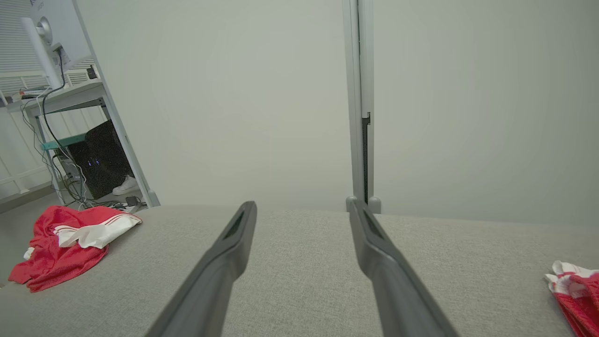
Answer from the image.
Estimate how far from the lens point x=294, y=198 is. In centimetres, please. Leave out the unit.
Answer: 84.6
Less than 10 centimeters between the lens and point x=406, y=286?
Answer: yes
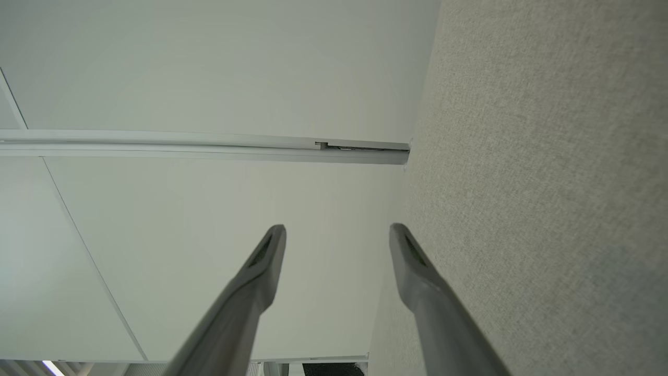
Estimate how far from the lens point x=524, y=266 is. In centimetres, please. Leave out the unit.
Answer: 15.7
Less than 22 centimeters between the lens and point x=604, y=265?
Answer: yes
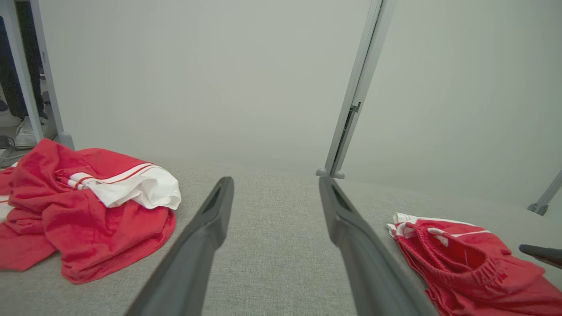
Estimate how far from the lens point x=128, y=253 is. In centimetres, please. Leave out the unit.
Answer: 21.9
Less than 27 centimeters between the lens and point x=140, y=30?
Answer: no
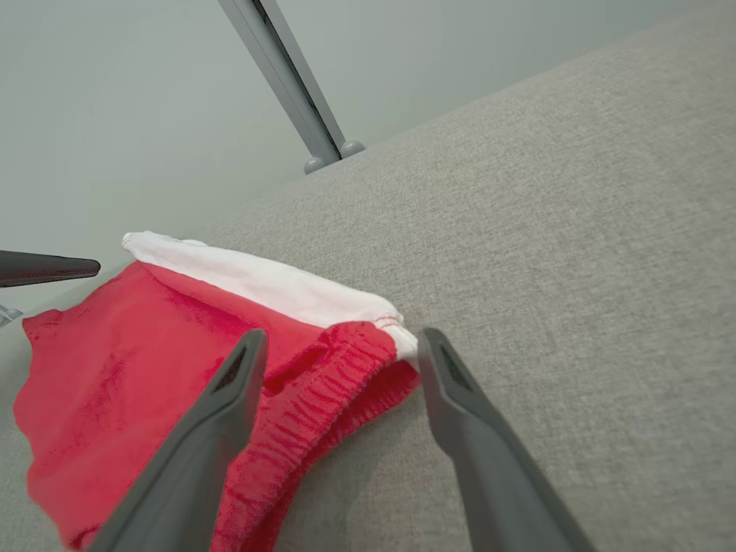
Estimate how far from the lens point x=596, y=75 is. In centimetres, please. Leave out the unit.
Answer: 24.3
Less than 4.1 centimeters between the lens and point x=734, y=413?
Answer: no
